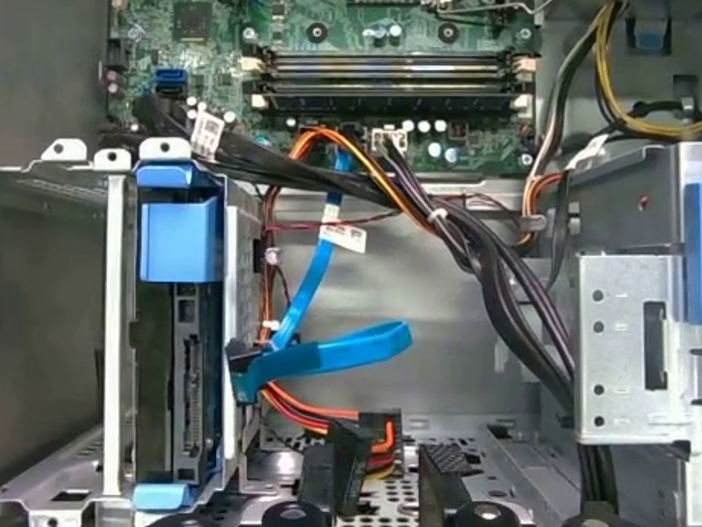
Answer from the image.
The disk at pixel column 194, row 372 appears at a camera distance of 205 mm.
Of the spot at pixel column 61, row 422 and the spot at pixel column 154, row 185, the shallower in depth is the spot at pixel column 154, row 185.
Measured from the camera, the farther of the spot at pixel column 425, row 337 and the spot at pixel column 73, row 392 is the spot at pixel column 425, row 337.
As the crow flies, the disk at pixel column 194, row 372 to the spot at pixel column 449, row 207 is 148 mm.
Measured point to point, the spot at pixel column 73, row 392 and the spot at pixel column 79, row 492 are 96 mm apart.
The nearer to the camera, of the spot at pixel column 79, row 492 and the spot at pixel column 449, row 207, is the spot at pixel column 79, row 492.
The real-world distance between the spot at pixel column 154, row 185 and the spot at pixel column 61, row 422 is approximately 153 mm.
